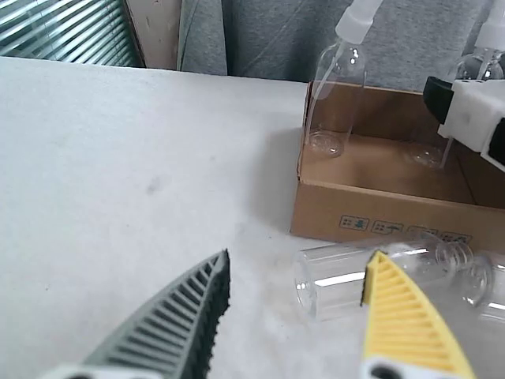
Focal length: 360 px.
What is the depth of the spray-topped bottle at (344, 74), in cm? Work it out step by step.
True size ≈ 4.5 cm
Endpoints: (317, 69), (364, 79)
Size in pixels = sqrt((364 - 317)^2 + (79 - 69)^2) = 48 px
Distance from the camera = focal length * true size / size in pixels = 360 * 4.5 / 48 = 33.8 cm
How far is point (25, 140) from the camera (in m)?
0.384
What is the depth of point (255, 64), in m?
0.541
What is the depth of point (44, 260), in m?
0.272
